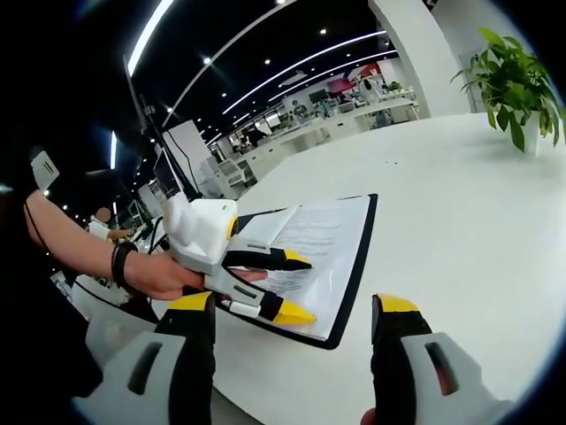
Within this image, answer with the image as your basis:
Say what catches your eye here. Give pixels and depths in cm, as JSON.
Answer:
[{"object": "folder", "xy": [354, 283], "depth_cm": 22.4}]

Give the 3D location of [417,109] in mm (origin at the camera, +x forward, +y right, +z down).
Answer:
(2017, 1959, -1647)

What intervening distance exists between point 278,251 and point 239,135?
5.807 m

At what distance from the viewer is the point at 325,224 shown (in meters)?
0.359

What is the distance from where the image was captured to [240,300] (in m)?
0.175

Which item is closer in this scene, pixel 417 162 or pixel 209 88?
pixel 417 162

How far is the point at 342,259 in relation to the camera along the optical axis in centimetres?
26.1

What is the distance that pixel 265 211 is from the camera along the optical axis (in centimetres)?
58.8

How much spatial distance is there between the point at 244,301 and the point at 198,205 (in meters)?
0.110

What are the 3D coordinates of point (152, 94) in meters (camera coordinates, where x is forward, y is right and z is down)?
(2.246, -2.647, -2.345)

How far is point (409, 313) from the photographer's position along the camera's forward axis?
60 millimetres

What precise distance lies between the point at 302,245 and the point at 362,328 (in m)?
0.189

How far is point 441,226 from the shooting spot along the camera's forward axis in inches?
8.45

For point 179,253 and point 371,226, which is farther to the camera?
point 371,226

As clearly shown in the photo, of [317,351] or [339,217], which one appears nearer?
[317,351]

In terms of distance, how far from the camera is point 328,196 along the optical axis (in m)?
0.476

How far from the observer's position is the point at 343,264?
0.253 metres

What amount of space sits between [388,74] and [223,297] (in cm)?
750.3
